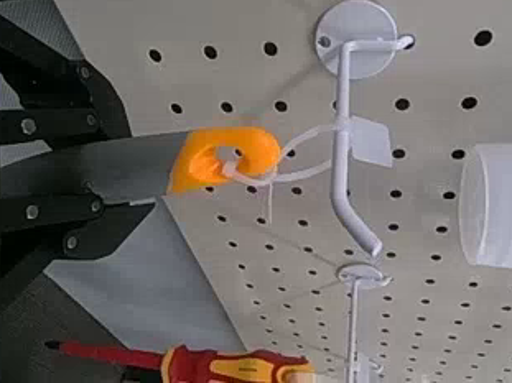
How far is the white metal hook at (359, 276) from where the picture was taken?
~10.4 in
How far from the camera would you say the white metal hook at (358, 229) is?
~3.2 in
